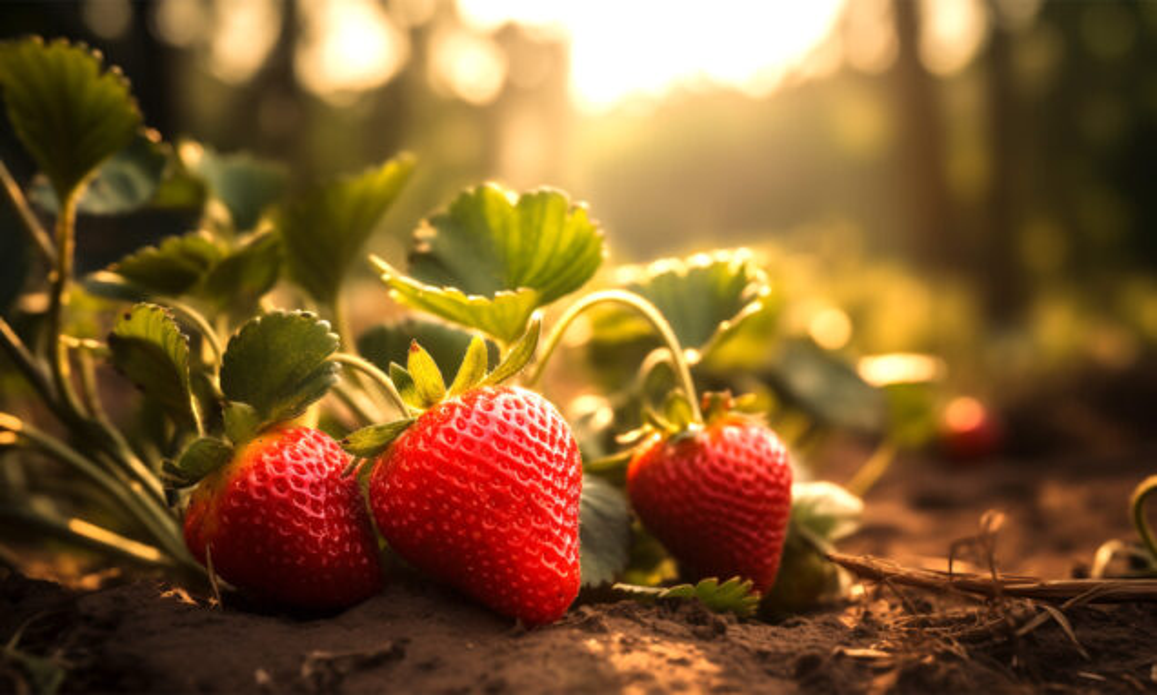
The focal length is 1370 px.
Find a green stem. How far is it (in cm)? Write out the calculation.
Position in the image: (60, 304)
Edge pixels: (64, 408), (68, 195)
Apparent size = sqrt((68 - 64)**2 + (408 - 195)**2) = 213 px
Actual size ~ 3.9 cm
Depth = focal length * actual size / apparent size = 1370 * 3.9 / 213 = 25.1 cm
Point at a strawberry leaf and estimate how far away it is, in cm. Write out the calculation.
Position in the image: (499, 259)
Edge pixels: (390, 286), (601, 231)
Apparent size = sqrt((601 - 390)**2 + (286 - 231)**2) = 218 px
Actual size ~ 4.0 cm
Depth = focal length * actual size / apparent size = 1370 * 4.0 / 218 = 25.1 cm
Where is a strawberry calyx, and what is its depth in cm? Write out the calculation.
Position in the image: (435, 390)
Edge pixels: (342, 446), (541, 324)
Apparent size = sqrt((541 - 342)**2 + (446 - 324)**2) = 233 px
Actual size ~ 3.8 cm
Depth = focal length * actual size / apparent size = 1370 * 3.8 / 233 = 22.3 cm
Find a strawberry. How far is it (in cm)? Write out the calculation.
Position in the image: (481, 484)
Edge pixels: (415, 346), (543, 623)
Apparent size = sqrt((543 - 415)**2 + (623 - 346)**2) = 305 px
Actual size ~ 4.8 cm
Depth = focal length * actual size / apparent size = 1370 * 4.8 / 305 = 21.6 cm
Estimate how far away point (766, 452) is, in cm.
24.6
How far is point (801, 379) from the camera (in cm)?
36.9
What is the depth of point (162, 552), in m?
0.277
